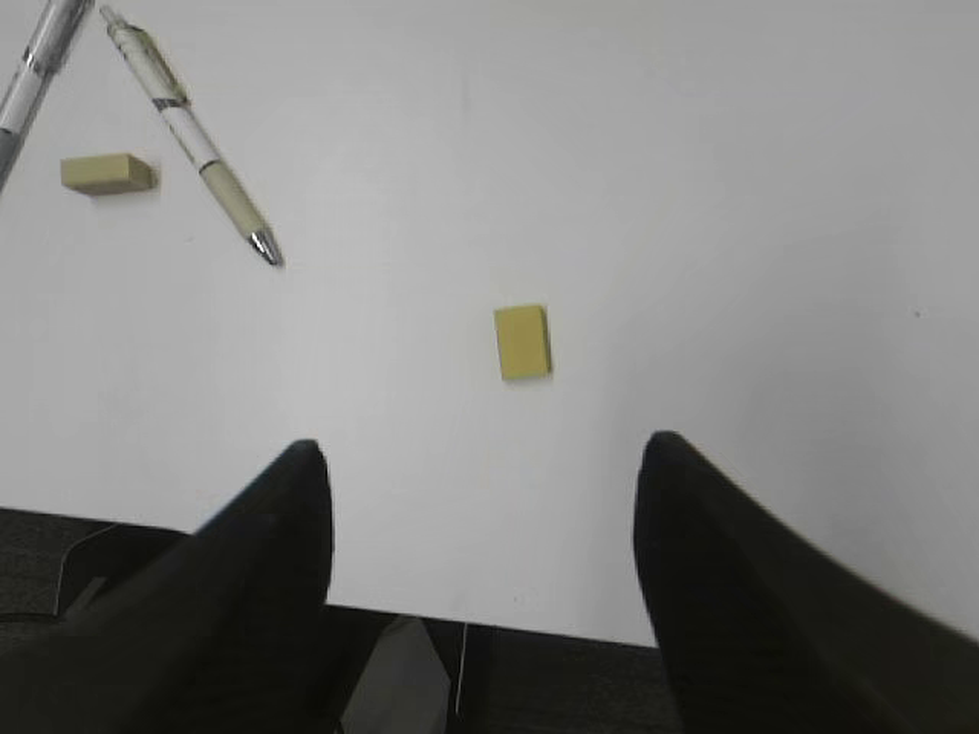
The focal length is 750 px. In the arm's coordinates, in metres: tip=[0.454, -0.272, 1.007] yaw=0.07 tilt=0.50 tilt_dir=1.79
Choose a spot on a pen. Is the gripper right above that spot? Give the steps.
Pen: at (144, 60)
Where the gripper would land: (515, 424)
Offset right in the image ≈ -0.171 m
Offset up in the image ≈ 0.169 m
Image right, in the arm's axes = (cos(yaw), sin(yaw)) = (cos(0.07), sin(0.07)) = (0.998, 0.070)
Image up, in the arm's axes = (-sin(yaw), cos(yaw)) = (-0.070, 0.998)
Move = offset right × image right + offset up × image up = -0.171 × (0.998, 0.070) + 0.169 × (-0.070, 0.998) = (-0.182, 0.157) m
Target = tip + move = (0.454, -0.272) + (-0.182, 0.157) = (0.272, -0.115) m
Distance to move = √((-0.182)² + 0.157²) = 0.240 m
Lined up (within 0.02 m)? 0.240 ≥ 0.02, so no
